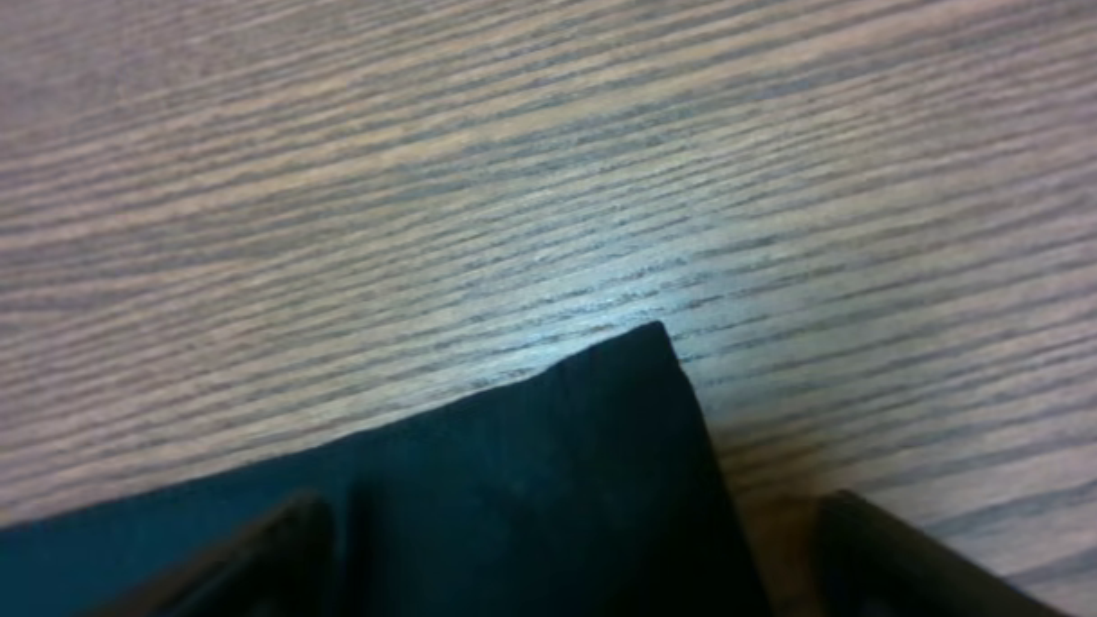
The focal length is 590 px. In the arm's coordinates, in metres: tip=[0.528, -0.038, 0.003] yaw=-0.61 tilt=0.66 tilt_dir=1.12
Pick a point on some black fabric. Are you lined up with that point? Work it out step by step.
Black fabric: at (531, 504)
Spot straight below the gripper: (576, 515)
Gap right in the image ≈ -0.008 m
Gap up in the image ≈ 0.002 m
Image right, in the arm's axes = (cos(yaw), sin(yaw)) = (cos(-0.61), sin(-0.61)) = (0.820, -0.573)
Image up, in the arm's axes = (-sin(yaw), cos(yaw)) = (0.573, 0.820)
Move = gap right · image right + gap up · image up = -0.008 · (0.820, -0.573) + 0.002 · (0.573, 0.820) = (-0.005, 0.006) m
Target = tip + move = (0.528, -0.038) + (-0.005, 0.006) = (0.523, -0.032) m
Distance to move = √((-0.005)² + 0.006²) = 0.008 m
Lined up (within 0.02 m)? 0.008 < 0.02, so yes
